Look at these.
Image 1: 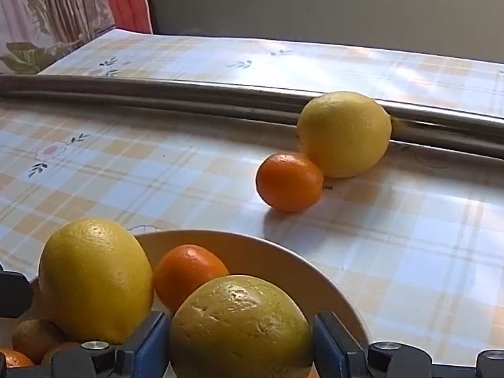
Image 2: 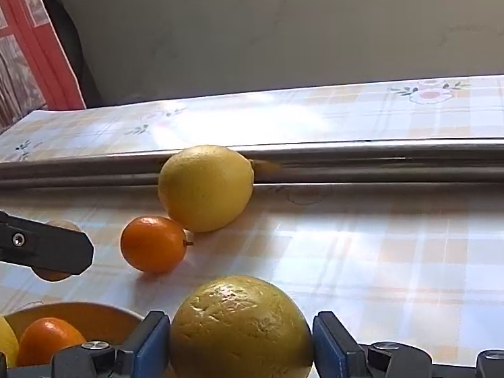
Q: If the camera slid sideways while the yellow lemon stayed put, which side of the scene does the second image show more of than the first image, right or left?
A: Right
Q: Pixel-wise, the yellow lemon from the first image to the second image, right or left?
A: Left
